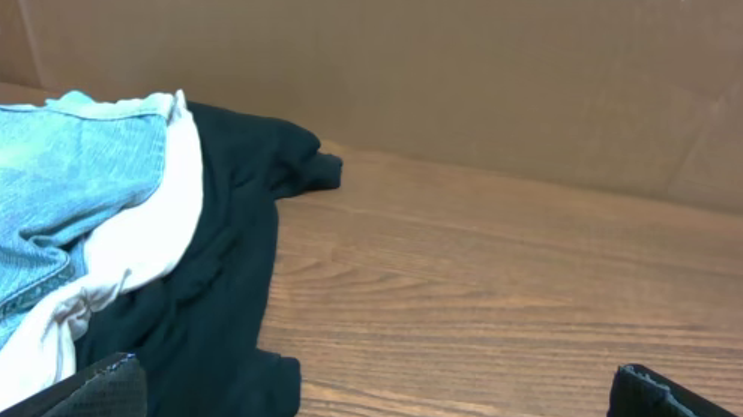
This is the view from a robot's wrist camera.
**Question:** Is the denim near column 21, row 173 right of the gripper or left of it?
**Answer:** left

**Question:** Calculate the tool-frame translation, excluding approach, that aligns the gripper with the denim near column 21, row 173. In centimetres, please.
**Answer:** left 25.4 centimetres and down 5.4 centimetres

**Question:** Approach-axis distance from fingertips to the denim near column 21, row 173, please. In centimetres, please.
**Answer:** approx. 24.5 centimetres

